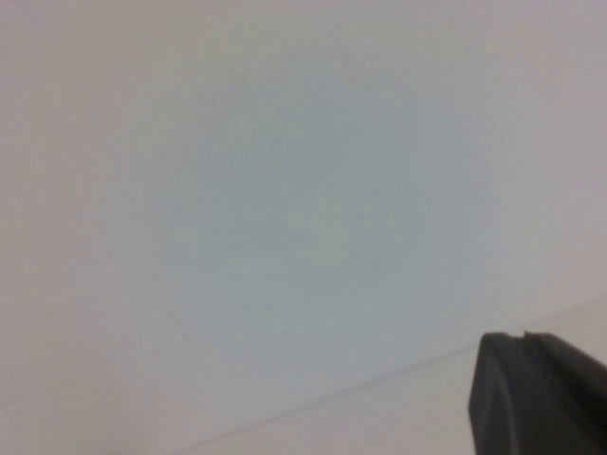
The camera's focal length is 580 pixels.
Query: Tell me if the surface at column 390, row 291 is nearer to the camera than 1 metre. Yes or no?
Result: Yes.
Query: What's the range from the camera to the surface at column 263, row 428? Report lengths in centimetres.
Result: 64.3 centimetres.
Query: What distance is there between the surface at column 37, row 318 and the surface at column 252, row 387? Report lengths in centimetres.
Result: Best guess: 21.9 centimetres.
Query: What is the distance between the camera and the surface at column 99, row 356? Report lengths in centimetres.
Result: It's 56.2 centimetres away.
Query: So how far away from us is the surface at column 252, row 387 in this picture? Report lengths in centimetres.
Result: Estimated at 60.4 centimetres.
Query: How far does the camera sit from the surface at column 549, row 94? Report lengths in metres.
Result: It's about 0.519 metres away.
